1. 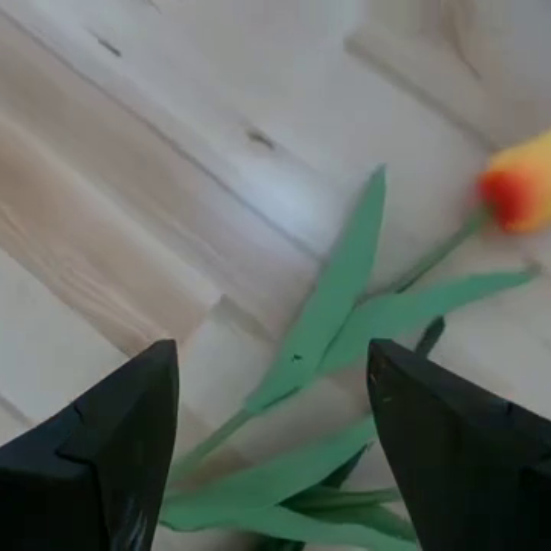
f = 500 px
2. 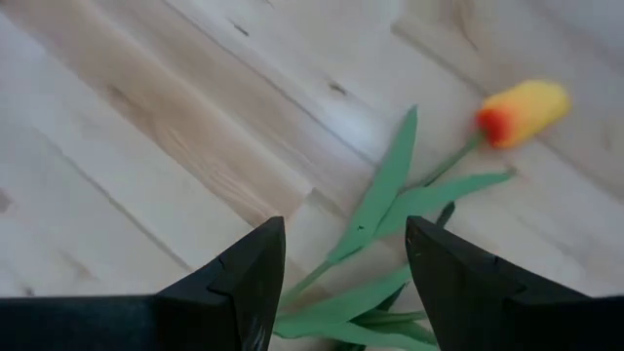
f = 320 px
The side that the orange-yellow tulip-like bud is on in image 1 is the right.
